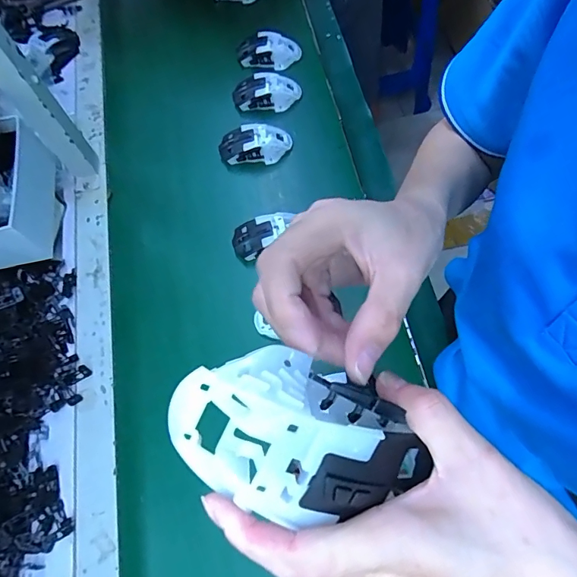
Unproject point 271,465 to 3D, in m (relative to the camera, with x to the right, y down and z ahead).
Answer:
(-0.006, 0.067, 0.165)

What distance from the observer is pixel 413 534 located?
15.6cm

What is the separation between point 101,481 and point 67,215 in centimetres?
41.4

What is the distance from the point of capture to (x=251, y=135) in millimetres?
693

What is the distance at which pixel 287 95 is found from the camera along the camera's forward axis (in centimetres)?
74.2

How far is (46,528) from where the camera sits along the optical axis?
20.74 inches

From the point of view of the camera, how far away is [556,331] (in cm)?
23.8

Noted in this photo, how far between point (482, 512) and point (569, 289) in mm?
134

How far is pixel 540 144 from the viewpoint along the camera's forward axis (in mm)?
236

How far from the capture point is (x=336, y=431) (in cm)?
16.1

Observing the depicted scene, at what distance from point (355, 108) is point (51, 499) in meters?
0.717

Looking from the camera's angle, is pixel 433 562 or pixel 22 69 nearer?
pixel 433 562

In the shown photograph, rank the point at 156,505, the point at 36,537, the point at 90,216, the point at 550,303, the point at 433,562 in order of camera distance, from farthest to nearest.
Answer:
the point at 90,216 > the point at 156,505 > the point at 36,537 > the point at 550,303 > the point at 433,562

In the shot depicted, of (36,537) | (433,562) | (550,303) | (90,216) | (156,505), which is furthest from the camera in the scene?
(90,216)

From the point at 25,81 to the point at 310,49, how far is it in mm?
466

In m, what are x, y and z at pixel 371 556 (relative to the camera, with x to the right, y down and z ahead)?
(0.030, 0.097, 0.156)

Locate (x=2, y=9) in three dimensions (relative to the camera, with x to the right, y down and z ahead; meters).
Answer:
(-0.581, -0.568, 0.920)

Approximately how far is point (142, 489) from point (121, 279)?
1.057ft

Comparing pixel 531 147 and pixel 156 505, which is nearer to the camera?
pixel 531 147

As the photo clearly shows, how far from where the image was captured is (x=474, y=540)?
0.152 meters

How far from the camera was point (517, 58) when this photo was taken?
0.272 meters

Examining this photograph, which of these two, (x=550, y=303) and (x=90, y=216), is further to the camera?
(x=90, y=216)

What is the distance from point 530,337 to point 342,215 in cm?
14.8
